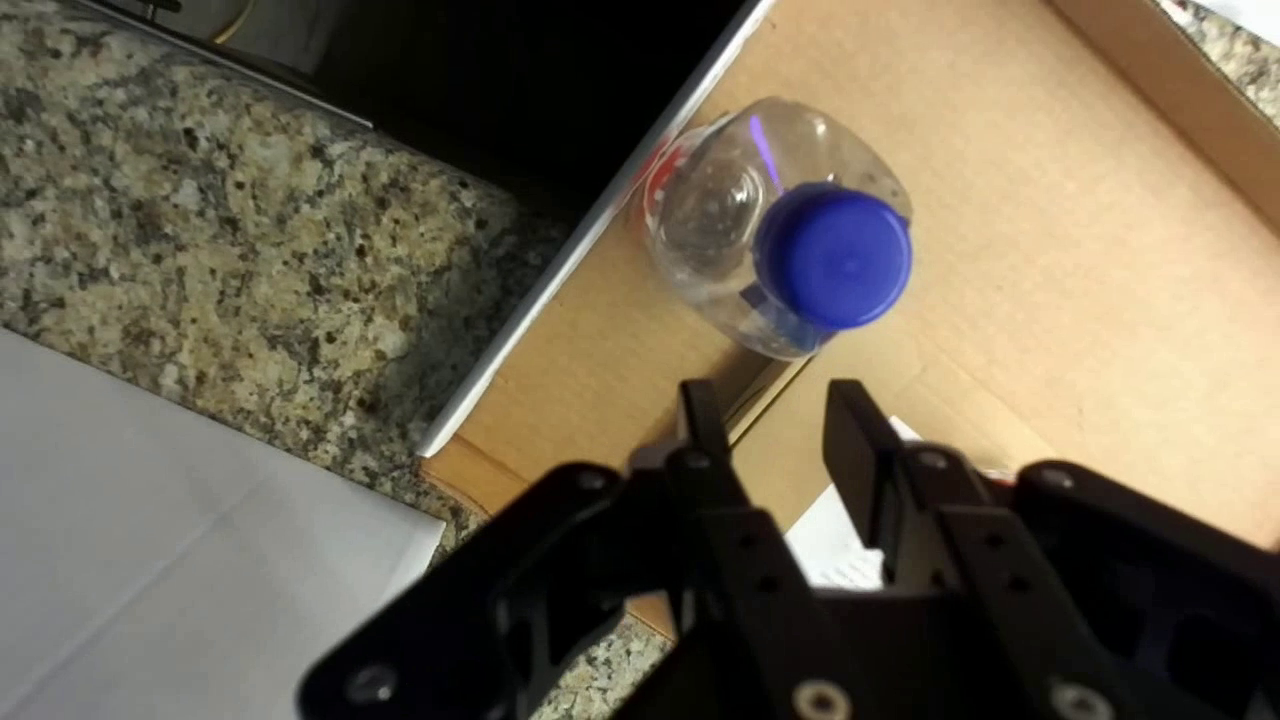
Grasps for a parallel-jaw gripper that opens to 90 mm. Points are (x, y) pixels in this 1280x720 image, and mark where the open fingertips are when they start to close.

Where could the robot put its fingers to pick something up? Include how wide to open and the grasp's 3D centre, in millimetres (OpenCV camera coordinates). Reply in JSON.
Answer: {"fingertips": [[656, 282], [911, 164]], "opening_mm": 72, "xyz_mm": [36, -36, 190]}

